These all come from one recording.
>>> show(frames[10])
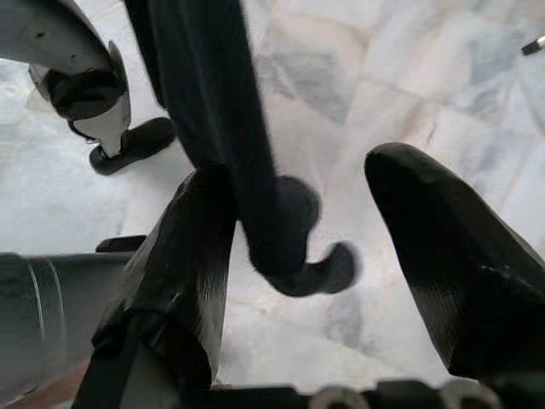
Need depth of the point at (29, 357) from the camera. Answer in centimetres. 18.7 cm
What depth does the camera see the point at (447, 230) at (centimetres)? 6.5 cm
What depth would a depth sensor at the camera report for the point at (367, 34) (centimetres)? 81.4 cm
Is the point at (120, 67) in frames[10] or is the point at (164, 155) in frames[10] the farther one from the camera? the point at (164, 155) in frames[10]
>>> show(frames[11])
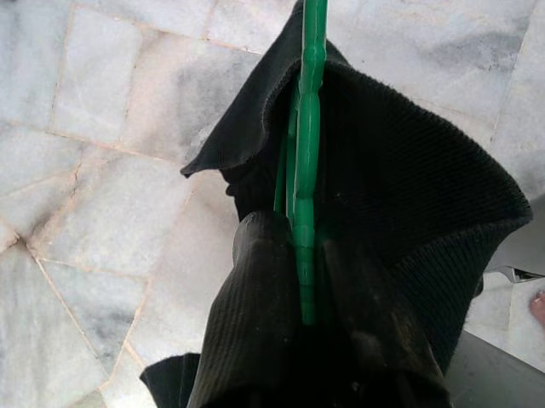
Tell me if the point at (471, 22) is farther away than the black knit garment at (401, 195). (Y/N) Y
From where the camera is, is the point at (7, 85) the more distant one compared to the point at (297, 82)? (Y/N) Y
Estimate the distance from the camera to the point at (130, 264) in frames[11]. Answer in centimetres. 64.2 cm
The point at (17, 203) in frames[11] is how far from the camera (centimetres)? 65.6 cm
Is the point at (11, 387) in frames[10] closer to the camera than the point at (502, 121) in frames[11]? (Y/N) Y
